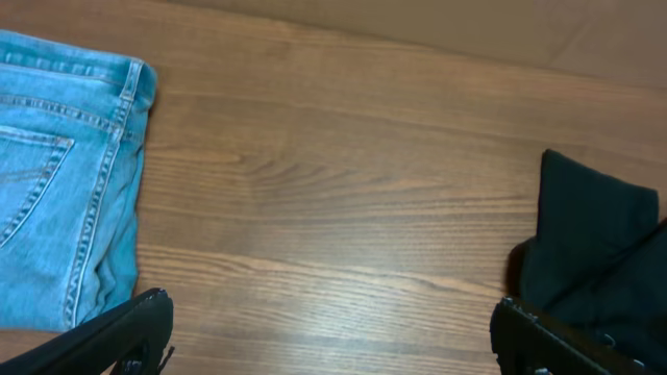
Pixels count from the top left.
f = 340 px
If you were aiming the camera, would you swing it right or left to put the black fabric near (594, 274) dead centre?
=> right
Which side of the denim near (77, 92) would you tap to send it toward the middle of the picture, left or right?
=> left
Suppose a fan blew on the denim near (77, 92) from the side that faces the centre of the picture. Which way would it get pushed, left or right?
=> left
